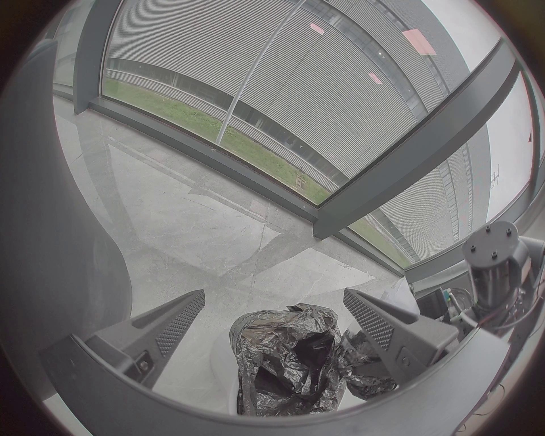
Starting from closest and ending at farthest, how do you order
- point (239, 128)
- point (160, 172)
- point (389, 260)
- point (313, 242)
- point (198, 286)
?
1. point (198, 286)
2. point (160, 172)
3. point (239, 128)
4. point (313, 242)
5. point (389, 260)

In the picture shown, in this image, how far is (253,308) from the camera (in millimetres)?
395

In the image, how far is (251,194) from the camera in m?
0.62

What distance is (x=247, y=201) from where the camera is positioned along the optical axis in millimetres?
588

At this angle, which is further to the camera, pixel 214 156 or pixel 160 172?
pixel 214 156

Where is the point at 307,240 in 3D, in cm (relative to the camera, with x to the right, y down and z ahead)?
(16.2, 10.4, 67.1)

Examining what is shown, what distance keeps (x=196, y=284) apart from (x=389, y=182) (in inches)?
27.75

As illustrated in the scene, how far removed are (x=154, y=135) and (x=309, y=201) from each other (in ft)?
2.55

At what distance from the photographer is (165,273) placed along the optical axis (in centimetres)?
31.3

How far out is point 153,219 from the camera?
352 millimetres

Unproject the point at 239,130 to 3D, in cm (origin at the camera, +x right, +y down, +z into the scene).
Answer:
(-13.5, -36.0, 54.0)

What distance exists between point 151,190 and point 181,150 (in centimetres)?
22.9

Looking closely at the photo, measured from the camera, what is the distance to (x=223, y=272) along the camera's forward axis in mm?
404

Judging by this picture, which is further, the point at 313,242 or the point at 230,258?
the point at 313,242

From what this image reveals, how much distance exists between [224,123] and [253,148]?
0.544ft

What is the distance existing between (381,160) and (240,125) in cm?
59.8

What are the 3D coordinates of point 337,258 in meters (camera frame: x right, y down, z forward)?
(0.345, 0.212, 0.734)

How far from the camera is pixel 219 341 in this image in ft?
0.98

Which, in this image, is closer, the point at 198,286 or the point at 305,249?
the point at 198,286

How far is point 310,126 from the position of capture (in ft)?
1.61

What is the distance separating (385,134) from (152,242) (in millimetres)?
867

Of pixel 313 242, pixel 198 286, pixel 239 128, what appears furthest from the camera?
pixel 313 242

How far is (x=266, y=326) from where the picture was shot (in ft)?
0.55
